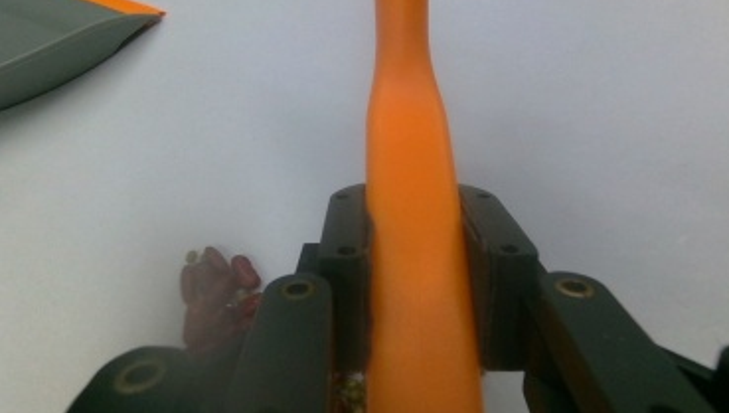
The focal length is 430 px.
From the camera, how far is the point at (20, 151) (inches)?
Roughly 8.3 in from the viewpoint.
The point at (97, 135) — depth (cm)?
Somewhere near 21.2 cm.
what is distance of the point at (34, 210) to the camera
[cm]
Roughly 19.2 cm from the viewpoint.
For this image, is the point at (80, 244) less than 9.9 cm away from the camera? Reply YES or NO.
NO.
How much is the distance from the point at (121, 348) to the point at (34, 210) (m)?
Close to 0.085 m.
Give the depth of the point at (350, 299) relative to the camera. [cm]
Looks like 7.8 cm.
